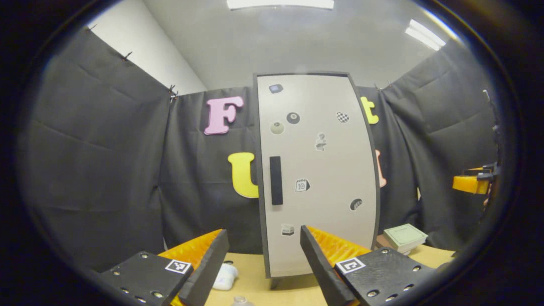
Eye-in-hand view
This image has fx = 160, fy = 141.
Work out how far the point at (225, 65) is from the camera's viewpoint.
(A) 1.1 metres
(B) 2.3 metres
B
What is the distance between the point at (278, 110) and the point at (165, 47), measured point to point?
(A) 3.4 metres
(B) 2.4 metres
B
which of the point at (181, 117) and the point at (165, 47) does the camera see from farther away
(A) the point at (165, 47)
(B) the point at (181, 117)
A
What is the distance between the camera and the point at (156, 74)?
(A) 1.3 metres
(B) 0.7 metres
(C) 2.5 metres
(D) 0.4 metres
A
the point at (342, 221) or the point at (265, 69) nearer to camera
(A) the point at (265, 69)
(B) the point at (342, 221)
B
